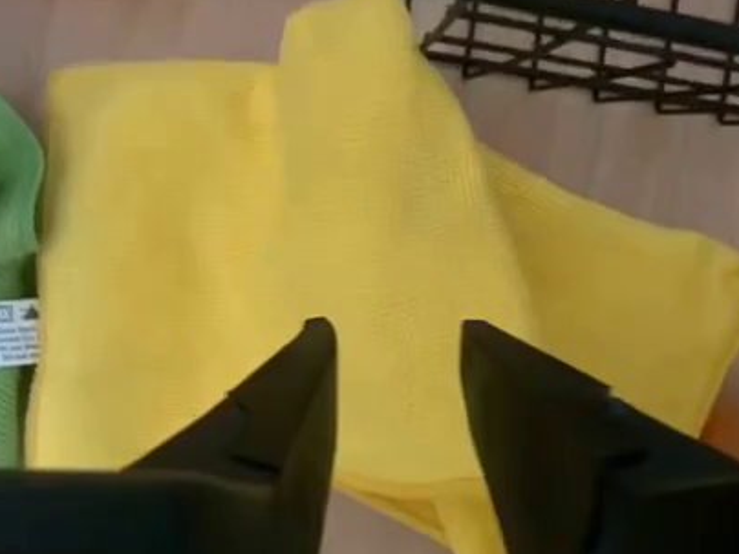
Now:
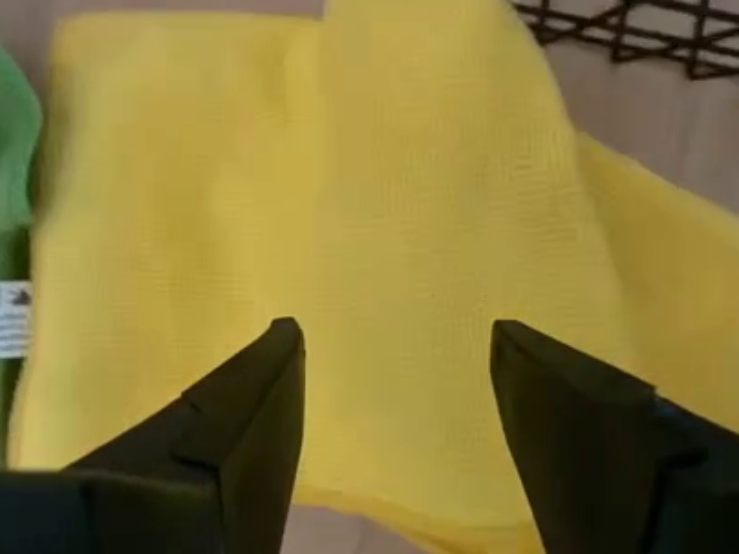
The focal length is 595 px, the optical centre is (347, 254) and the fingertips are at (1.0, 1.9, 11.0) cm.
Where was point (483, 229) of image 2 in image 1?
[409, 242]
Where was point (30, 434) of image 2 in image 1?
[45, 430]
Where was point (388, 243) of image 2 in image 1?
[335, 256]
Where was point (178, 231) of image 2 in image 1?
[162, 250]
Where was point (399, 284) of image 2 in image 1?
[346, 289]
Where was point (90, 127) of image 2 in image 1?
[84, 164]
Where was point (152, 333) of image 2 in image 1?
[144, 338]
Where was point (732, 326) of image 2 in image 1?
[629, 310]
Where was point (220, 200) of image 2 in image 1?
[197, 222]
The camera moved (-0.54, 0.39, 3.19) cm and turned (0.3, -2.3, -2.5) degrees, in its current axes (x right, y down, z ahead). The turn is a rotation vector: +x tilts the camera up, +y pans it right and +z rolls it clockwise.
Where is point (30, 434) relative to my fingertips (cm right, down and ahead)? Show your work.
In image 1: (45, 430)
Lens distortion: small
With the camera's turn undone = (45, 430) rotated by (-0.3, 2.3, 2.5) degrees = (67, 417)
Parallax in x = 67 - 30 = 37 px
Pixels from centre = 67 - 347 = -280 px
Depth = (focal length × move right - pixels from centre × move ahead) / parallax = (595 × (-0.54) - (-280) × 3.19) / 37 = (-321.3 - (-893.2)) / 37 = 571.9 / 37 = 15.5 cm
Right of the camera = (x - centre x) × depth / focal length = (30 - 347) × 15.5 / 595 = -8.3 cm
Down from the camera = (y - centre y) × depth / focal length = (434 - 254) × 15.5 / 595 = 4.7 cm
From the fingertips = (right, down, depth) - fingertips = (-8.3, 4.7, 15.5) - (1.0, 1.9, 11.0) = (-9.3, 2.8, 4.5) cm
Is that point where the fingertips would close? no
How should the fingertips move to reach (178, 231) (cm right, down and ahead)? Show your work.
In image 1: (162, 250)
Lens distortion: small
With the camera's turn undone = (162, 250) rotated by (-0.3, 2.3, 2.5) degrees = (188, 246)
Parallax in y = 246 - 231 = 15 px
Pixels from centre = 246 - 254 = -8 px
Depth = (focal length × move down - pixels from centre × move ahead) / parallax = (595 × 0.39 - (-8) × 3.19) / 15 = (232.05 - (-25.52)) / 15 = 257.57 / 15 = 17.2 cm
Right of the camera = (x - centre x) × depth / focal length = (178 - 347) × 17.2 / 595 = -4.9 cm
Down from the camera = (y - centre y) × depth / focal length = (231 - 254) × 17.2 / 595 = -0.7 cm
From the fingertips = (right, down, depth) - fingertips = (-4.9, -0.7, 17.2) - (1.0, 1.9, 11.0) = (-5.9, -2.6, 6.2) cm
Is that point where the fingertips would close? no
